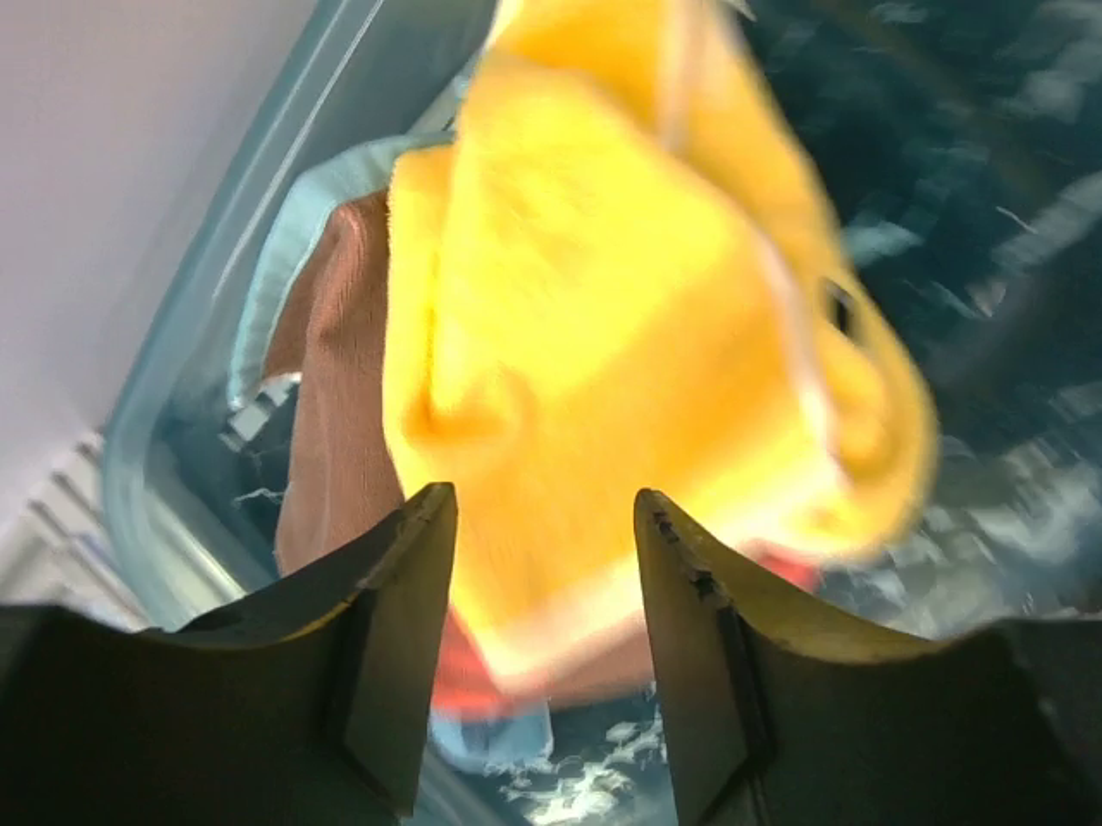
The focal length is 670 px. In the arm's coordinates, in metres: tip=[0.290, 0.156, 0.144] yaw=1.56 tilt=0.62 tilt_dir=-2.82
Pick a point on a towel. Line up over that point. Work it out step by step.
Towel: pixel (591, 353)
Spot straight below the gripper: (591, 430)
Error right in the image ≈ -0.001 m
Error up in the image ≈ 0.023 m
Image right, in the arm's axes = (cos(yaw), sin(yaw)) = (cos(1.56), sin(1.56)) = (0.011, 1.000)
Image up, in the arm's axes = (-sin(yaw), cos(yaw)) = (-1.000, 0.011)
Move = error right × image right + error up × image up = -0.001 × (0.011, 1.000) + 0.023 × (-1.000, 0.011) = (-0.023, -0.001) m
Target = tip + move = (0.290, 0.156) + (-0.023, -0.001) = (0.267, 0.155) m
Length of the move = √((-0.023)² + (-0.001)²) = 0.023 m
Lined up before the move (within 0.02 m)? 0.023 ≥ 0.02, so no
